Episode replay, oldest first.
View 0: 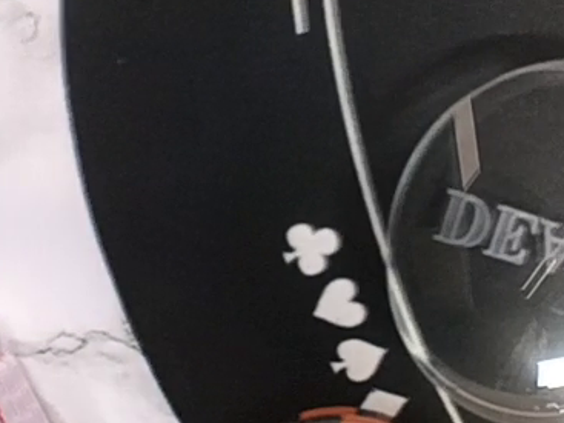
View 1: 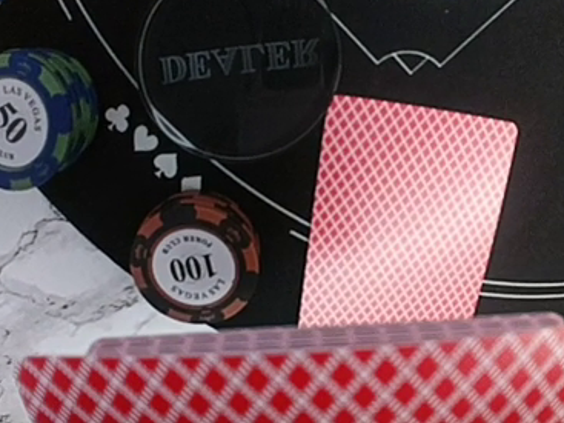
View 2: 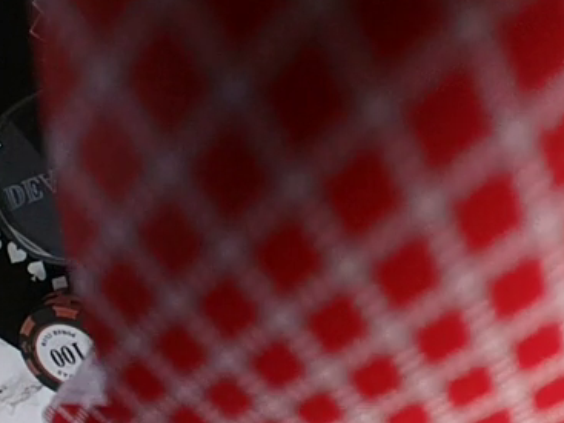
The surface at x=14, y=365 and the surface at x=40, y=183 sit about 8.8 cm from each other.
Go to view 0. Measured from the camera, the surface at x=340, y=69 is 8.0 cm away.
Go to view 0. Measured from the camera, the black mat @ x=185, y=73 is 8.6 cm away.
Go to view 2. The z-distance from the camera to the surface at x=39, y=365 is 17.5 cm.
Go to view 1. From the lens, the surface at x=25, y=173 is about 13.9 cm away.
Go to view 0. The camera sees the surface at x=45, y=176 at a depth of 9.8 cm.
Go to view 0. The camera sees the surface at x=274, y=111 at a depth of 8.4 cm.
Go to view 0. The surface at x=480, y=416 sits 7.8 cm from the camera.
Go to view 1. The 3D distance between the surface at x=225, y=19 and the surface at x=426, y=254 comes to 10.0 cm.
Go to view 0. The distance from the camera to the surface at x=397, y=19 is 7.7 cm.
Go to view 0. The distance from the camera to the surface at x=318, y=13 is 8.0 cm.
